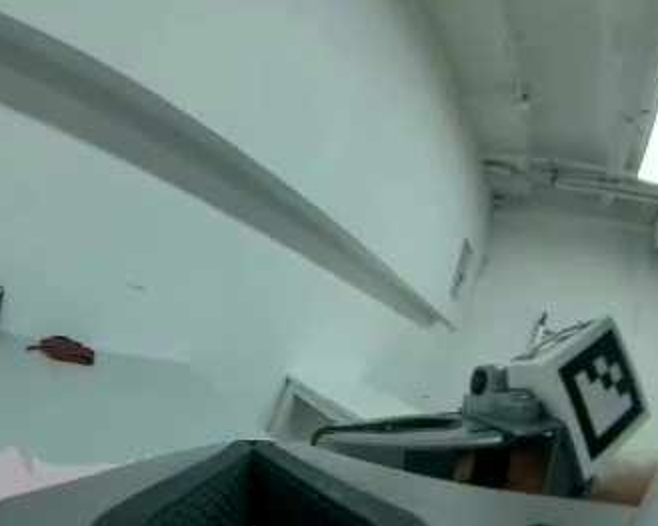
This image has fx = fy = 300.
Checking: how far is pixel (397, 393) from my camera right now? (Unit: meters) Around 2.666 meters.
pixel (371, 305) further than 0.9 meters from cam Yes.
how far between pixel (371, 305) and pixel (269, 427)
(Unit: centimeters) Best guess: 95.4 centimeters.
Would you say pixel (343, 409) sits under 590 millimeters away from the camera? No.
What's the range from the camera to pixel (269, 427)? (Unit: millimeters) It's about 1385 millimeters away.
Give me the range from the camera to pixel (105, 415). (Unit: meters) Roughly 0.448 meters.
